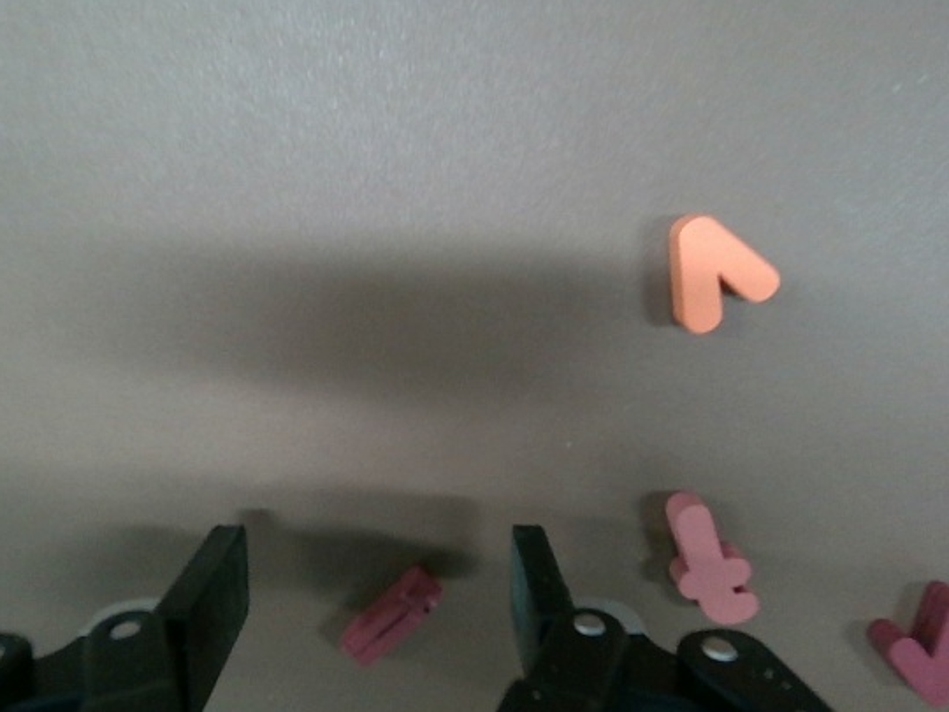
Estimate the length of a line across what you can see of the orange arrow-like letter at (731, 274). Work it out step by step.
Actual size ~ 2.4 cm
Edges: (670, 274), (779, 274)
Size in pixels = 779 - 670 = 109 px
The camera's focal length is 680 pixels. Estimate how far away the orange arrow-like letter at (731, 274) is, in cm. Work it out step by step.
Depth = focal length * actual size / size in pixels = 680 * 2.4 / 109 = 15.0 cm
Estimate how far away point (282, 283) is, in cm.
15.3
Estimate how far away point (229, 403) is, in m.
0.16
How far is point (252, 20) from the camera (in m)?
0.14
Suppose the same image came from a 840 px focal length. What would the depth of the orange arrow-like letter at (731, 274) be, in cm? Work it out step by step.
Depth = focal length * actual size / size in pixels = 840 * 2.4 / 109 = 18.5 cm
